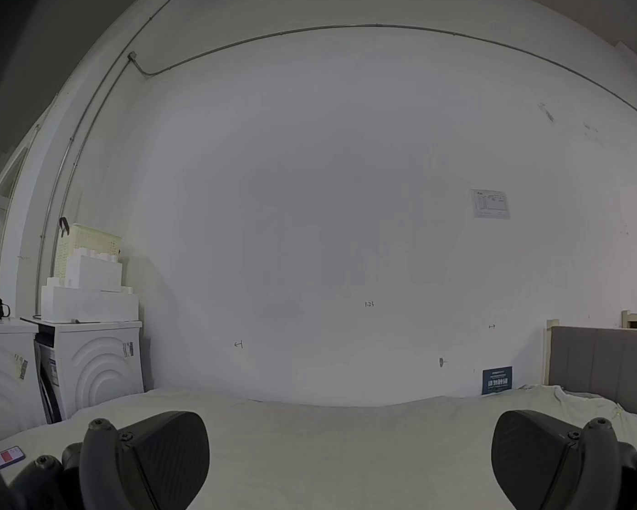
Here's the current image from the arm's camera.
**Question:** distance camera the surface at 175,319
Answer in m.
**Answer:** 1.301

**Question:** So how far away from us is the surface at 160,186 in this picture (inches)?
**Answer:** 60.2

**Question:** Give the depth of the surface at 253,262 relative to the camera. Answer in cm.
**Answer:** 128.7

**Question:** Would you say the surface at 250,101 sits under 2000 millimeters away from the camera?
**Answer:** yes

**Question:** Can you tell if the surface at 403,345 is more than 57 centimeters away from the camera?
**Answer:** yes

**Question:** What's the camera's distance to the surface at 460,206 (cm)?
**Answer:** 117.7

